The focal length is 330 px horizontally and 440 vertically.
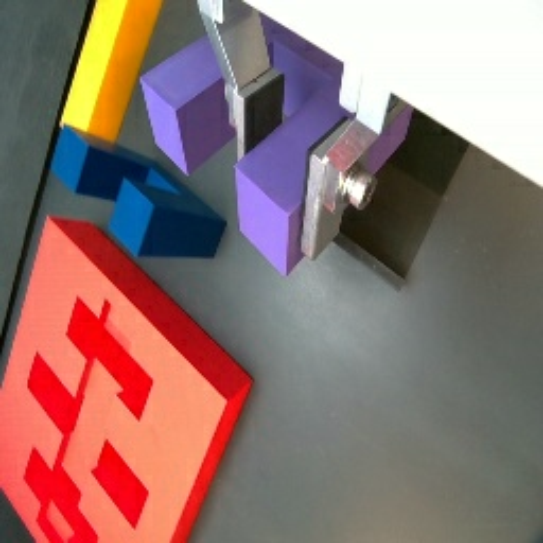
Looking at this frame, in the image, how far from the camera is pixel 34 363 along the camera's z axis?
0.345m

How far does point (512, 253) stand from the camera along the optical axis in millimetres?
228

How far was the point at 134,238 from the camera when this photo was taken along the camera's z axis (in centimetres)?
22.5

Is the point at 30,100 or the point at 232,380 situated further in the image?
the point at 30,100

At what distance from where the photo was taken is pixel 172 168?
0.333 meters

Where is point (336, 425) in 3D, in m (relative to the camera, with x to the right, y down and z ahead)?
(0.059, 0.095, 0.276)

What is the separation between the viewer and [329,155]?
11.1 centimetres

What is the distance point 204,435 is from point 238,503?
0.282ft

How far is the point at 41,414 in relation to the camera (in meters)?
0.334

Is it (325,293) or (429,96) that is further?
(325,293)

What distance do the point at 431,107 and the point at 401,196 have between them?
0.620 ft

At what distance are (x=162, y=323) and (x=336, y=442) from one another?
6.54 inches

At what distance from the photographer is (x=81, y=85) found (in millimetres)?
328

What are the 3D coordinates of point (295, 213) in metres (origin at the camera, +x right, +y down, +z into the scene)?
(0.012, -0.018, 0.130)

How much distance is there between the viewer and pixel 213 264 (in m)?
0.317

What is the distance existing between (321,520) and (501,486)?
0.137 m

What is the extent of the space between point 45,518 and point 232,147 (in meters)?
0.348

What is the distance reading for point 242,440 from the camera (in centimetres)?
30.9

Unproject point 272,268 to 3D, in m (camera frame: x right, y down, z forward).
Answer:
(0.007, -0.004, 0.295)

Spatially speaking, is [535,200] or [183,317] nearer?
[535,200]

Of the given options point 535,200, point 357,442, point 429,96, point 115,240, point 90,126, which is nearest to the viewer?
point 429,96

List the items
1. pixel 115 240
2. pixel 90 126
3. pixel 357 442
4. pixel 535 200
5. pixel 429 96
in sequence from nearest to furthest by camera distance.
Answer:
pixel 429 96 < pixel 535 200 < pixel 357 442 < pixel 90 126 < pixel 115 240

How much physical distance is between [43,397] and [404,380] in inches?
14.49
